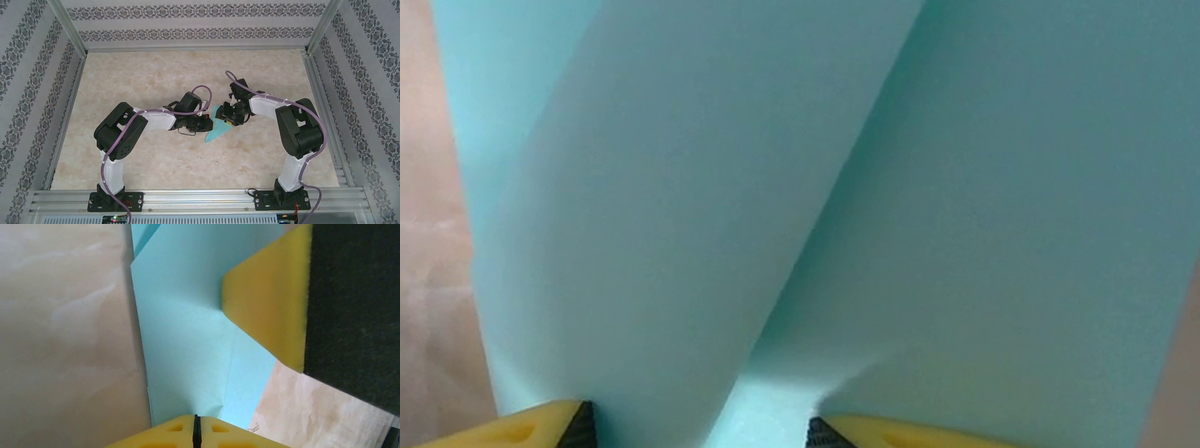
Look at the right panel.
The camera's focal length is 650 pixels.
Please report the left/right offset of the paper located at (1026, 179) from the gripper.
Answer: 31mm to the right, roughly.
